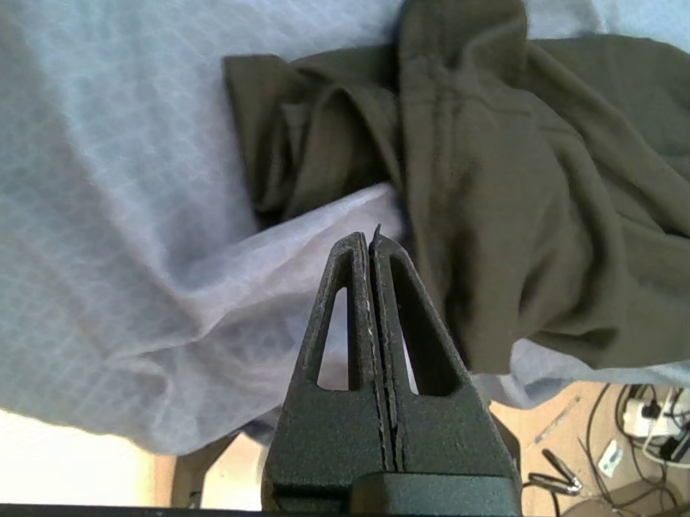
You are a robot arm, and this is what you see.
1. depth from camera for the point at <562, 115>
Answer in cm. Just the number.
24.7
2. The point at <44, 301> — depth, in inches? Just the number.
7.0
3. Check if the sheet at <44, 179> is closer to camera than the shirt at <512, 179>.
yep
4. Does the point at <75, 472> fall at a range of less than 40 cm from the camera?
nope
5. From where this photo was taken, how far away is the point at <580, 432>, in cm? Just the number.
115.2
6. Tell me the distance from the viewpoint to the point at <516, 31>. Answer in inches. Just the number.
8.0
